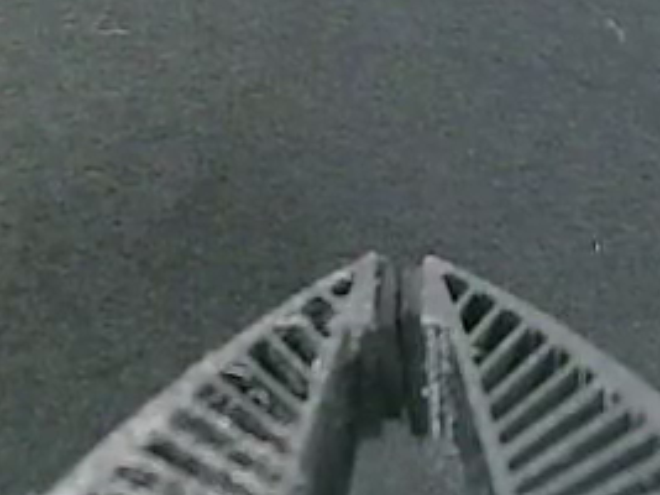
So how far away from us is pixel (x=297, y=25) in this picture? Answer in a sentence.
Relative to the camera, pixel (x=297, y=25) sits at a depth of 33.7 centimeters.
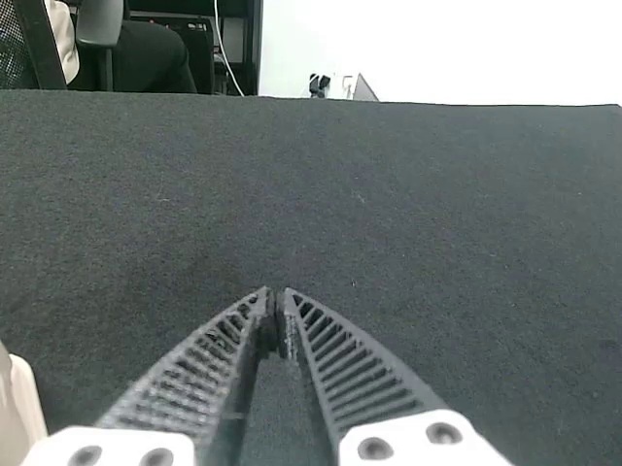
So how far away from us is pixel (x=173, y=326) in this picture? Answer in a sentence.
Relative to the camera, pixel (x=173, y=326) sits at a depth of 22.0 centimeters.
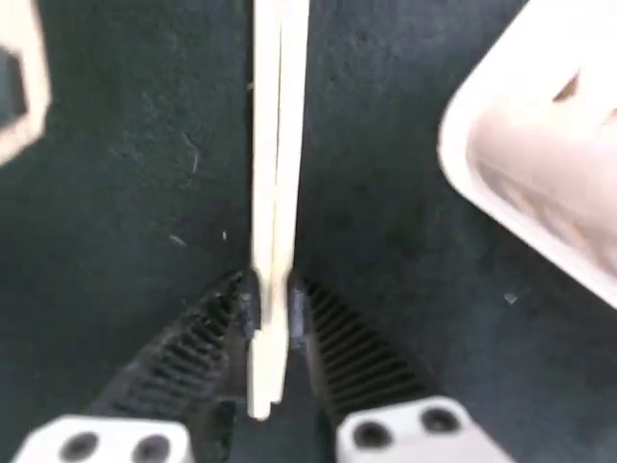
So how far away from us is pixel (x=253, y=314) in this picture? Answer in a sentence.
Relative to the camera, pixel (x=253, y=314) sits at a depth of 11.8 centimeters.
